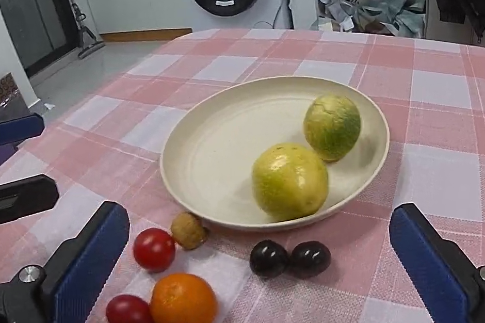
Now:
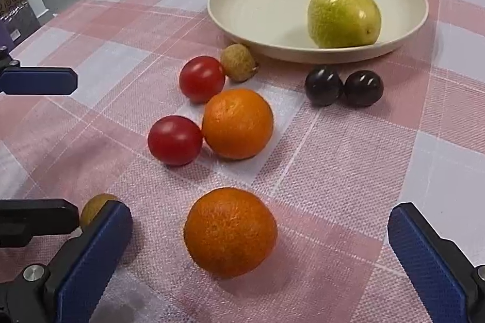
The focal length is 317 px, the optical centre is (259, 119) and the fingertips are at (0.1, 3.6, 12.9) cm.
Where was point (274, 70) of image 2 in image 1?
[225, 234]
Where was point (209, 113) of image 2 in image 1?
[156, 297]
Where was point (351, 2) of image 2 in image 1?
[289, 173]
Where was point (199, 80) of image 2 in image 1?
[149, 254]
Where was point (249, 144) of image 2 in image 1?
out of view
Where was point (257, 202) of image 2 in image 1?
out of view
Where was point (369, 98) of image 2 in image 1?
[315, 270]
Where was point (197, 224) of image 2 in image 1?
out of view
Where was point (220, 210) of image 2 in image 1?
out of view
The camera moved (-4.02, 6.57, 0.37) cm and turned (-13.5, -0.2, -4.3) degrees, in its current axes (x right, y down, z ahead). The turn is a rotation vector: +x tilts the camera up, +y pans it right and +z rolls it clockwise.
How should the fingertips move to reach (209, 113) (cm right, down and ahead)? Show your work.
In image 1: (156, 297)
Lens distortion: too large to triangulate
Estimated depth ≈ 17.5 cm
Right of the camera = (x − centre x) × depth ÷ focal length = (209 − 259) × 17.5 ÷ 317 = -2.8 cm
Down from the camera = (y − centre y) × depth ÷ focal length = (113 − 119) × 17.5 ÷ 317 = -0.3 cm
From the fingertips = (right, down, depth) − fingertips = (-2.8, -0.3, 17.5) − (0.1, 3.6, 12.9) = (-2.9, -3.9, 4.6) cm
Between the fingers? no
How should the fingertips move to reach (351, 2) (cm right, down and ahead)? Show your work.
In image 1: (289, 173)
Lens distortion: too large to triangulate
Estimated depth ≈ 20.3 cm
Right of the camera ≈ 6.4 cm
Down from the camera ≈ -8.1 cm
From the fingertips = (right, down, depth) − fingertips = (6.4, -8.1, 20.3) − (0.1, 3.6, 12.9) = (6.3, -11.7, 7.4) cm
Between the fingers? no
